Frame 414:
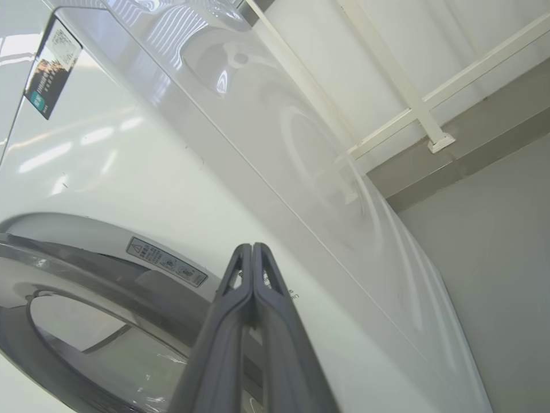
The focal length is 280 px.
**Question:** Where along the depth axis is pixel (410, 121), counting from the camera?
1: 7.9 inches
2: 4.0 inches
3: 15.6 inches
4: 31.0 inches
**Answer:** 4: 31.0 inches

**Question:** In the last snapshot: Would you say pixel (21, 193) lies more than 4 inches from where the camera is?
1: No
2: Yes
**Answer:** 2: Yes

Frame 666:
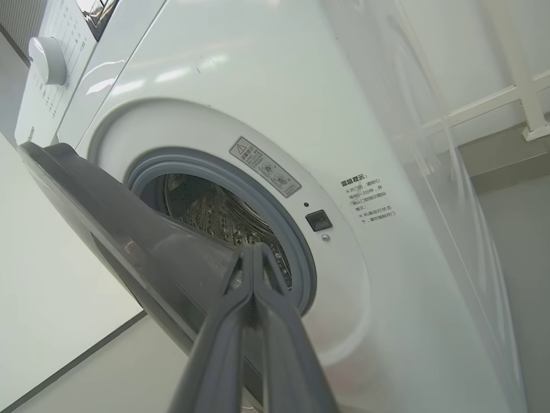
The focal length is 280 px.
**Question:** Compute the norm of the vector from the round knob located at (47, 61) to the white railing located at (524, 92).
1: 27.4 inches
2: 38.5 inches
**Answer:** 2: 38.5 inches

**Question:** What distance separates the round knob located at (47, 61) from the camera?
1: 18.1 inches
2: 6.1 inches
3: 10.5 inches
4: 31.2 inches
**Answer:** 3: 10.5 inches

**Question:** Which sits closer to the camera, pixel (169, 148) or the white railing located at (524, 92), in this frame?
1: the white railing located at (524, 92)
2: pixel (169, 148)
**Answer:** 2: pixel (169, 148)

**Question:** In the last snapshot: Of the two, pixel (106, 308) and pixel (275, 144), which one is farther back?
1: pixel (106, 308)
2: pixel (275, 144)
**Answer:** 1: pixel (106, 308)

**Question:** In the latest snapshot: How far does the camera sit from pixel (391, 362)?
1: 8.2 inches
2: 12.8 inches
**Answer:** 2: 12.8 inches

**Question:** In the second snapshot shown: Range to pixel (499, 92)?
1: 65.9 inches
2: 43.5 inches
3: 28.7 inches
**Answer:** 3: 28.7 inches

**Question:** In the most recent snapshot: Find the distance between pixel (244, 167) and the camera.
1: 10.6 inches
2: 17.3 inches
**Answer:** 1: 10.6 inches

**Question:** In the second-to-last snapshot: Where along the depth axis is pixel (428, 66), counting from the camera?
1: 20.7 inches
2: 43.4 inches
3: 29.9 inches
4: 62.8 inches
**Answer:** 3: 29.9 inches

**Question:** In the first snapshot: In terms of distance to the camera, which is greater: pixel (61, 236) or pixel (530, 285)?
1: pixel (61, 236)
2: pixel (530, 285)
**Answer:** 2: pixel (530, 285)

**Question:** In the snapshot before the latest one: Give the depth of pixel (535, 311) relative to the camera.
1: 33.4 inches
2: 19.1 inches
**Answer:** 2: 19.1 inches

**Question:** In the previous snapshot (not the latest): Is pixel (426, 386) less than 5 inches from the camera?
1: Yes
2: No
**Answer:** 2: No

